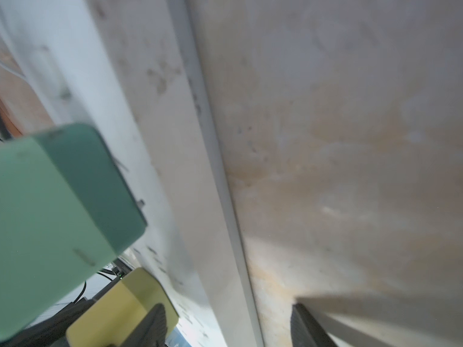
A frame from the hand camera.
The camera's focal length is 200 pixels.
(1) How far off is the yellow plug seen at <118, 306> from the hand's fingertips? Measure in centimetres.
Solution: 6.0 centimetres.
